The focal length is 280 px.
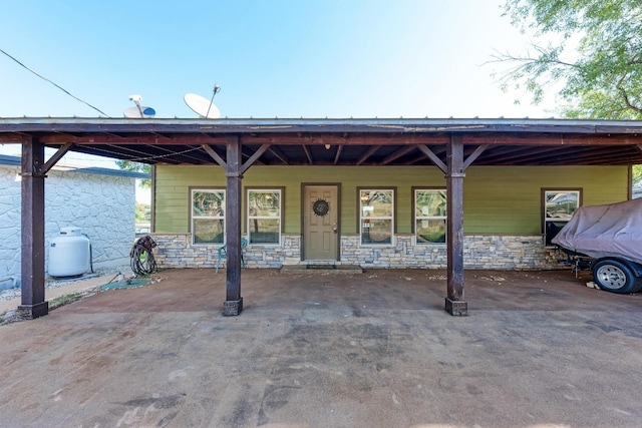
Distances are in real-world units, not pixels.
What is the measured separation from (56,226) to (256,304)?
19.4ft

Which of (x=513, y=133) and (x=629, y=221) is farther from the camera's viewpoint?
(x=629, y=221)

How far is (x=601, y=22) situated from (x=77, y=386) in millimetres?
13230

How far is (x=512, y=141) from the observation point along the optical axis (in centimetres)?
383

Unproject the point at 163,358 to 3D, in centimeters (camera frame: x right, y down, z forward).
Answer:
(-152, 139, 269)

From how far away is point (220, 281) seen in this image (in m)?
5.71

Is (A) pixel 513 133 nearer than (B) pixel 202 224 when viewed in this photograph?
Yes

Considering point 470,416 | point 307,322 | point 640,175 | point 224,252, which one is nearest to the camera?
point 470,416

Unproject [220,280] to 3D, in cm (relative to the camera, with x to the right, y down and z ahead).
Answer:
(-209, 137, 580)

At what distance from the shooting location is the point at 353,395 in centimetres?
212

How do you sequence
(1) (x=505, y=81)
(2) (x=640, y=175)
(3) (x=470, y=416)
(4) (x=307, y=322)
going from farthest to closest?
(2) (x=640, y=175) → (1) (x=505, y=81) → (4) (x=307, y=322) → (3) (x=470, y=416)

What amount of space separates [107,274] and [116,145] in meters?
3.97

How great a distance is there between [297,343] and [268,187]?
15.3ft

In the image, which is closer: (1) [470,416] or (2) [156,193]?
(1) [470,416]

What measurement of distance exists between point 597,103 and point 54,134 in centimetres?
1394

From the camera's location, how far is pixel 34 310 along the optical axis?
3674 mm

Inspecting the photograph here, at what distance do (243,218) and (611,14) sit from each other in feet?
37.3

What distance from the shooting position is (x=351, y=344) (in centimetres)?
296

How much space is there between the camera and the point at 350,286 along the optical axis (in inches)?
208

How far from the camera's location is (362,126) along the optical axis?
11.4ft

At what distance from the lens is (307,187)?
7.07m

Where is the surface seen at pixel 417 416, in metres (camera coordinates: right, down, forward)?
(0.66, 1.38, 1.90)

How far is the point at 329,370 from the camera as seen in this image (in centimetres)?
247
